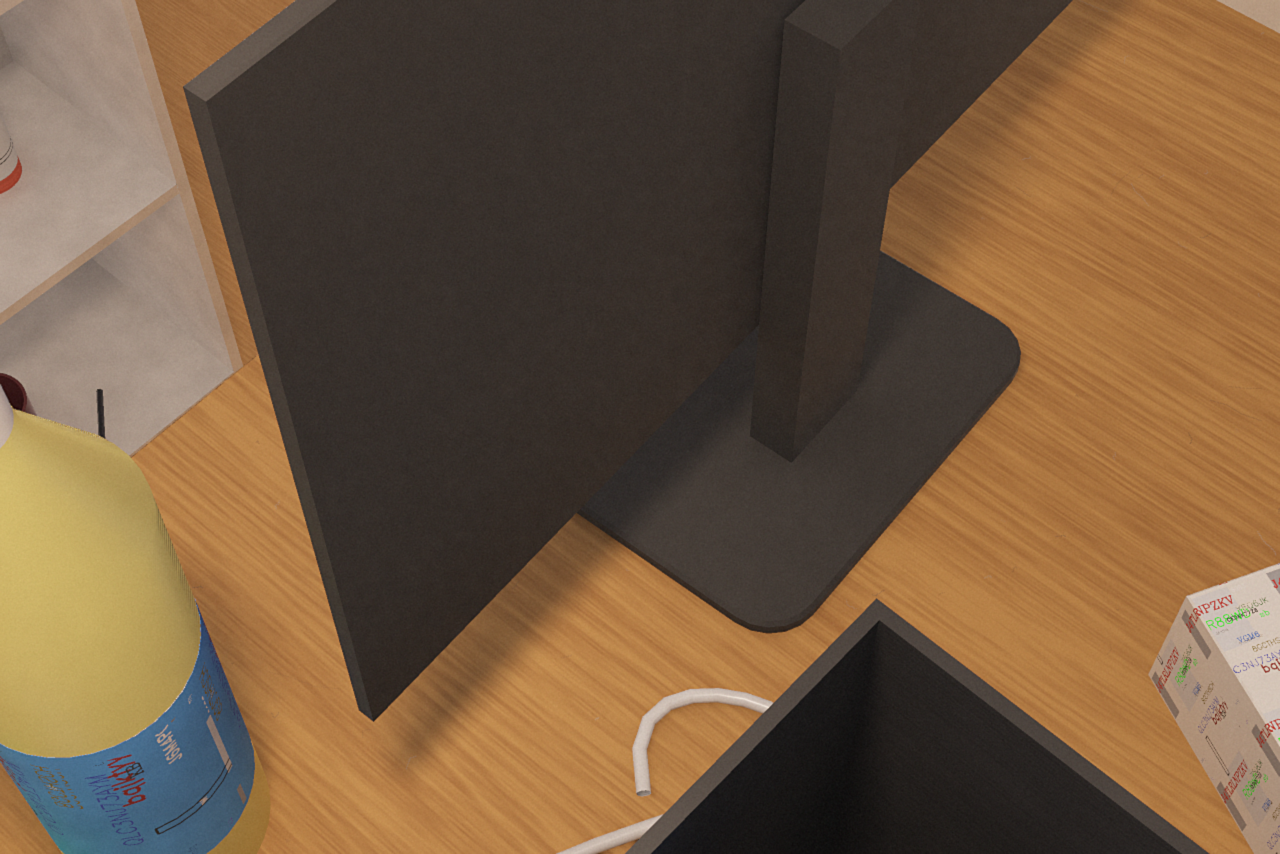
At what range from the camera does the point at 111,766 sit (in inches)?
26.25

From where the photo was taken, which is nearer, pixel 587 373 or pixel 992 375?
pixel 587 373

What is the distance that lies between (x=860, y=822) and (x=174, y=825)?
0.872 ft

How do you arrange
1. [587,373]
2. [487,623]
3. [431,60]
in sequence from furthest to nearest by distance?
1. [487,623]
2. [587,373]
3. [431,60]

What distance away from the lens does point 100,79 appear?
5.405ft

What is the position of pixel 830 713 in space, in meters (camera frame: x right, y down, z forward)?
(0.065, 0.097, 0.635)

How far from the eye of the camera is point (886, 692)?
0.641 metres

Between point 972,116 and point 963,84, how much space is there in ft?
0.508

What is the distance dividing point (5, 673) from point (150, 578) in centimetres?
5.4

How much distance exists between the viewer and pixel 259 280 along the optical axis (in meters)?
0.506

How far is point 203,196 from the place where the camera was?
207.1cm

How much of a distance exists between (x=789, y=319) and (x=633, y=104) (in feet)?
0.685

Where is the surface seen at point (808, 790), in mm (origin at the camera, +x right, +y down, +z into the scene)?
(61, 132, 679)

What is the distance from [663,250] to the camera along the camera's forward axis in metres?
0.711

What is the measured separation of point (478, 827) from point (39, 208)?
1048mm

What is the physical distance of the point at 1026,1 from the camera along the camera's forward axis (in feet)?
2.947

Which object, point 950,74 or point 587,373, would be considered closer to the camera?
point 587,373

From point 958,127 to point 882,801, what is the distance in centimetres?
46.0

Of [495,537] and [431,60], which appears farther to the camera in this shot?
[495,537]

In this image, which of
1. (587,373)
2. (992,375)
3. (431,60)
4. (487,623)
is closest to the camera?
(431,60)

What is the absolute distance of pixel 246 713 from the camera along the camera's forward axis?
834mm

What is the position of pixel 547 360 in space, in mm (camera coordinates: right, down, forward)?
(-34, -24, 680)

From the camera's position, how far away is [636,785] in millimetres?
809
